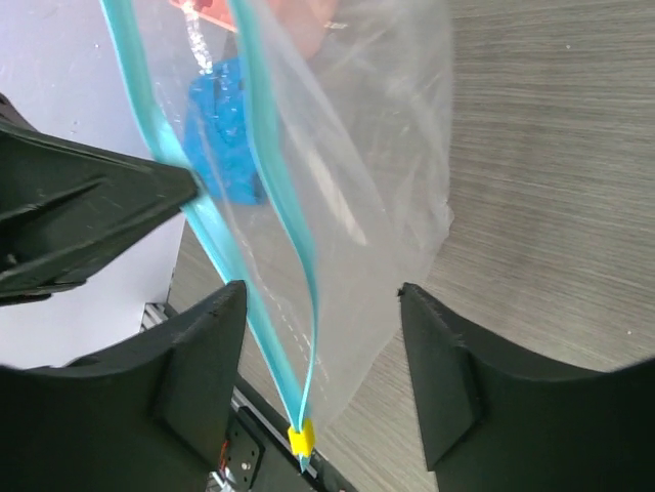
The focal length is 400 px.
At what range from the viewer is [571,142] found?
0.29 m

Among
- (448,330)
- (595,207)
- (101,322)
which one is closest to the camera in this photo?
(448,330)

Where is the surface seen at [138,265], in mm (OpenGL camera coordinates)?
(-349, -37, -732)

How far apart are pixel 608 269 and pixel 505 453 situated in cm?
26.1

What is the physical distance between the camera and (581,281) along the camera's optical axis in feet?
0.92

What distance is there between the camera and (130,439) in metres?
0.07

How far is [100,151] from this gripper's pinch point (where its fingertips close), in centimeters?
10.5

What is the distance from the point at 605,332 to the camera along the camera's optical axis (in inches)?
10.61

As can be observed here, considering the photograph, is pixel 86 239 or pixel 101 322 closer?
pixel 86 239

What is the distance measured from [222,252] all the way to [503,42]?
12.03 inches

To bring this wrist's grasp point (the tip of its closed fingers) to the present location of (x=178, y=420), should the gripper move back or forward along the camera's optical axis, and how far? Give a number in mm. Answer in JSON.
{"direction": "back", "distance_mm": 63}

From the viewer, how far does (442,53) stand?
0.36 metres

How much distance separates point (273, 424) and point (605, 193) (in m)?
0.43

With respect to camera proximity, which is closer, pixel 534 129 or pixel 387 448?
pixel 534 129

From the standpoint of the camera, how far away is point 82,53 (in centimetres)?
56.4

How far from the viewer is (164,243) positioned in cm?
73.1

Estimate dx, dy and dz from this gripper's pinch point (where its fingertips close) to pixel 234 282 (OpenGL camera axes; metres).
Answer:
(-0.031, 0.005, 0.003)

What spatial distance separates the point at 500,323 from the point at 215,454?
265 mm

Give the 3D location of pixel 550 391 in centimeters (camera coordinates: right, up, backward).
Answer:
(2.8, -1.8, -5.0)

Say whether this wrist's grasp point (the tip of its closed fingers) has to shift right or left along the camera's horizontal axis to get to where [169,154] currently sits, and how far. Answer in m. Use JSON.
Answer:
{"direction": "left", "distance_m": 0.063}

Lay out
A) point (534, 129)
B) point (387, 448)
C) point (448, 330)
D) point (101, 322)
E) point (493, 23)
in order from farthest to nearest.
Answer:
point (101, 322) > point (387, 448) > point (493, 23) > point (534, 129) > point (448, 330)

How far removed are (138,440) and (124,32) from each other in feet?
0.49

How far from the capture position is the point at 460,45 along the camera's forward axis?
1.175ft

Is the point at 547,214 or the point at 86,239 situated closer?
the point at 86,239

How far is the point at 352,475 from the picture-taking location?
0.41 metres

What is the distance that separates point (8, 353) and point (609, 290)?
0.80 m

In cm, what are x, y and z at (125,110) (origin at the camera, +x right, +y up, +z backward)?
(-32.0, 21.2, -62.4)
